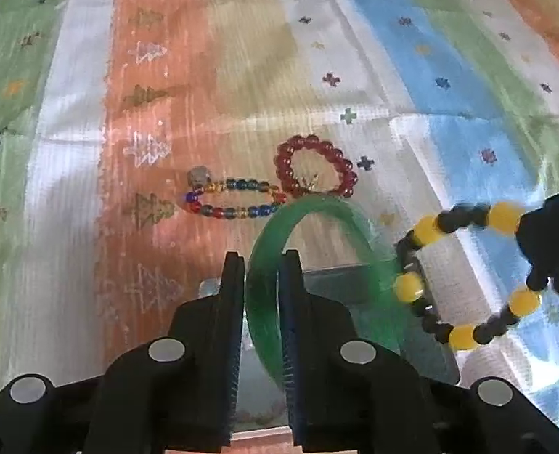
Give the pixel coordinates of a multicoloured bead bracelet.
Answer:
(234, 199)

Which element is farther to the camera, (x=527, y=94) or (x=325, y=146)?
(x=527, y=94)

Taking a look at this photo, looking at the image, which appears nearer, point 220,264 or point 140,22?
point 220,264

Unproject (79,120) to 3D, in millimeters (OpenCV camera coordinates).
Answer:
(-181, -92, 367)

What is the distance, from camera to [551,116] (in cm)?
47.1

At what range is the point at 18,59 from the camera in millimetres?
396

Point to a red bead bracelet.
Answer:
[316,165]

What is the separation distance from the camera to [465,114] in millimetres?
444

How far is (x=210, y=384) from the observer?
2.94 inches

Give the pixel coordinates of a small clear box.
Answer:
(338,281)

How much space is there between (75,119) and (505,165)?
1.379 ft

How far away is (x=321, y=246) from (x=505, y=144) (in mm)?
248

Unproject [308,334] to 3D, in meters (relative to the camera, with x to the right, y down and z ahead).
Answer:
(0.006, 0.022, 0.088)

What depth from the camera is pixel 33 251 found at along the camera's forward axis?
11.63 inches

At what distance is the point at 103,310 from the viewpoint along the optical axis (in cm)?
28.1

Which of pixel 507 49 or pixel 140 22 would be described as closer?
pixel 140 22

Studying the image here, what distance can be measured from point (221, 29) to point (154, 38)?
0.08 meters

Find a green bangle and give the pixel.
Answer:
(316,219)

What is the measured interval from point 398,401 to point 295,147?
334 millimetres

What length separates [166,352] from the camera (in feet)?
0.25

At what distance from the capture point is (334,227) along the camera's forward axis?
34.6 centimetres
